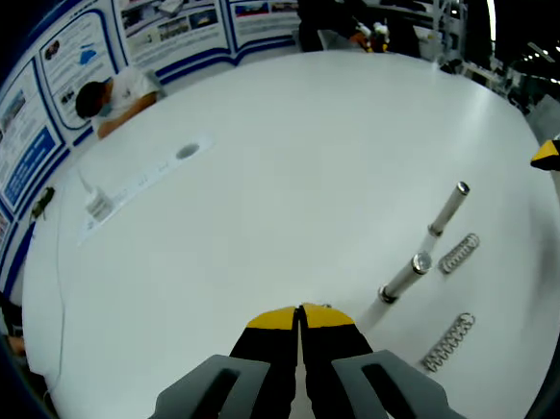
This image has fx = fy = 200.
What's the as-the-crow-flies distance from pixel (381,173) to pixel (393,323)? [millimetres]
154 mm
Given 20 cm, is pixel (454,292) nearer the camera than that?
yep
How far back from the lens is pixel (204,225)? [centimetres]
19.1 cm
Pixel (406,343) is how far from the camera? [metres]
0.099 m
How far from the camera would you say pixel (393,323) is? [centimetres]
11.1 cm
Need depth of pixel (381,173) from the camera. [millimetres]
201 mm
